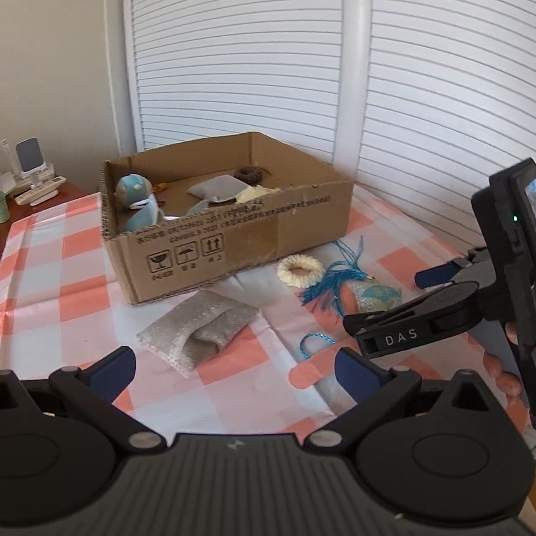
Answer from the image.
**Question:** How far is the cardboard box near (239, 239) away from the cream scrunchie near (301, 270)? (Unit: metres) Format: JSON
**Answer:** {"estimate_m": 0.075}

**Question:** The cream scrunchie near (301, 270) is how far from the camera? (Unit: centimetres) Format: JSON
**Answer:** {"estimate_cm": 30.9}

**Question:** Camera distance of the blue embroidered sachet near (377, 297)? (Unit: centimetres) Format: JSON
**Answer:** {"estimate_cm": 25.1}

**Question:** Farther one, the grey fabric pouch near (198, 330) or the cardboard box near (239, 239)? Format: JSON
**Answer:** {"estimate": "cardboard box"}

